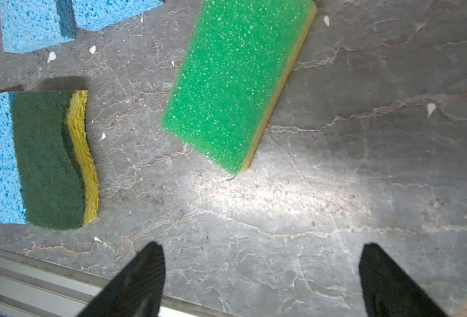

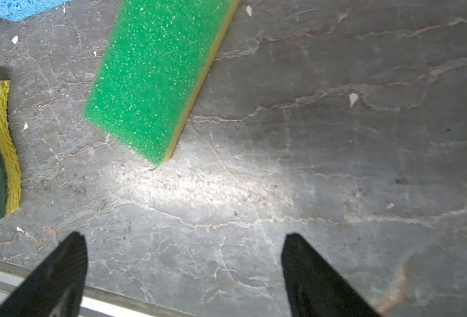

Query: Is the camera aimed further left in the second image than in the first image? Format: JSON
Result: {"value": "no"}
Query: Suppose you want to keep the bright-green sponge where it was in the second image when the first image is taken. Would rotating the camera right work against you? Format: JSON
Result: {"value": "no"}
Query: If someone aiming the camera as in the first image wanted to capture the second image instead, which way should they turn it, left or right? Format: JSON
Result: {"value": "right"}
